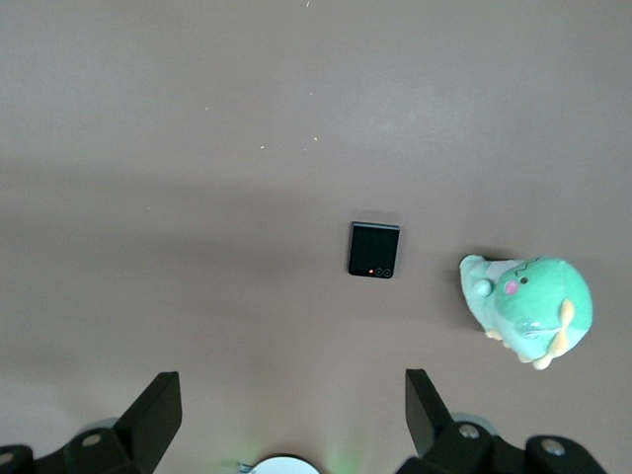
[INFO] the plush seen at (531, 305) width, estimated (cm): 15
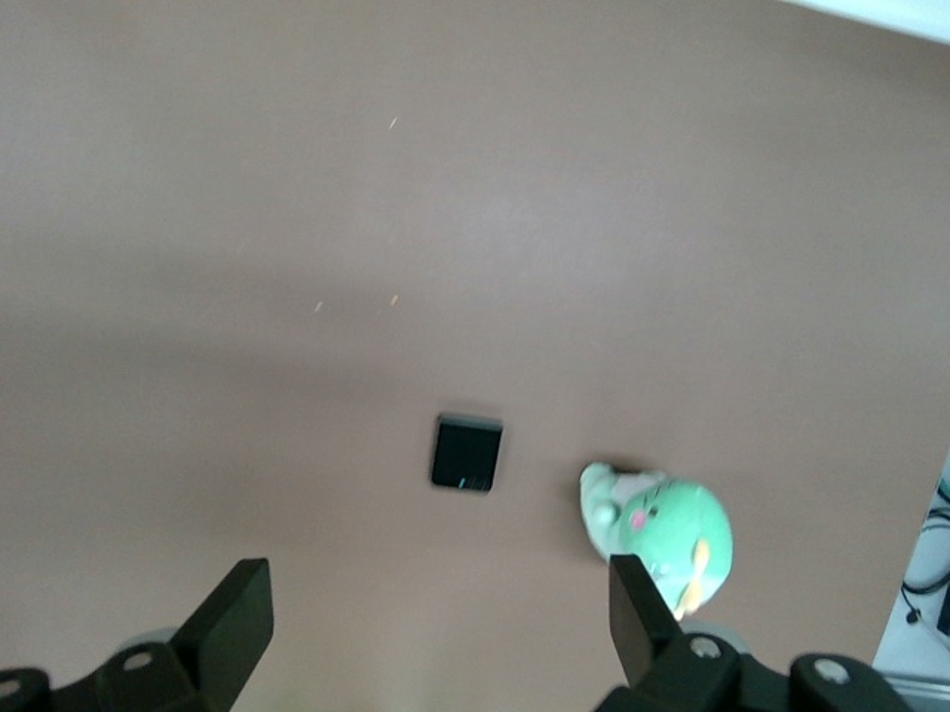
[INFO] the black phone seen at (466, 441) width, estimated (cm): 7
